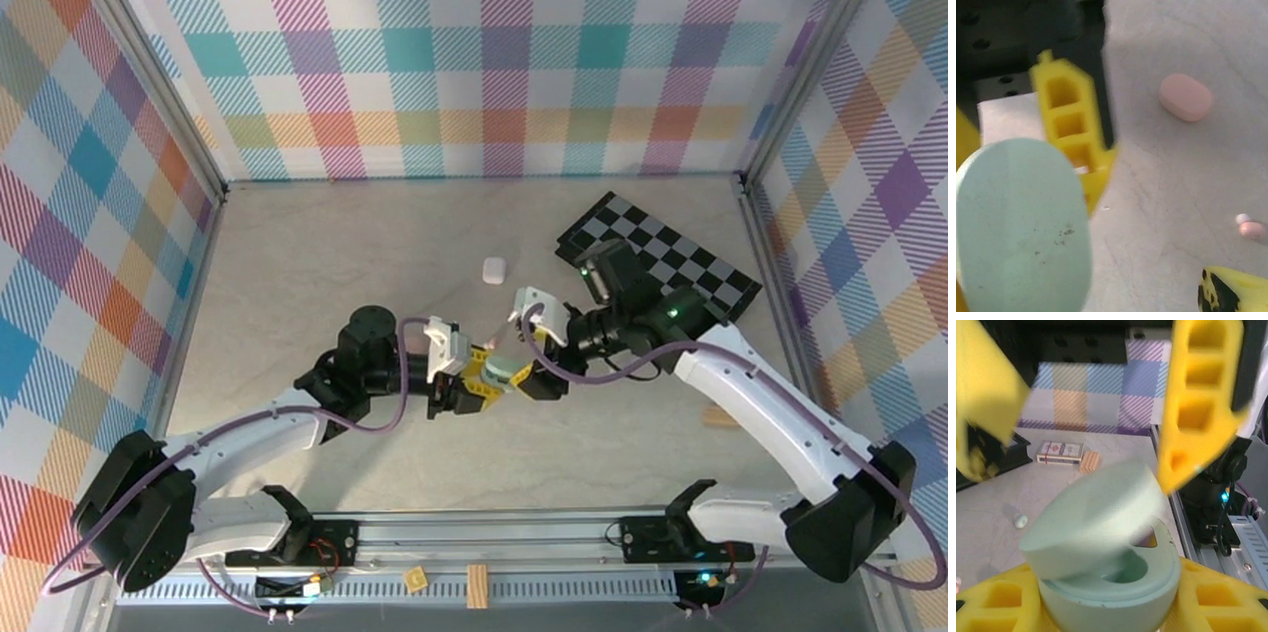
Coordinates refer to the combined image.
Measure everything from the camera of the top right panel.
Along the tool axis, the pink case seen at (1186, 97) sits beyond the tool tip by 279mm.
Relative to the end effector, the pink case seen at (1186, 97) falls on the right.
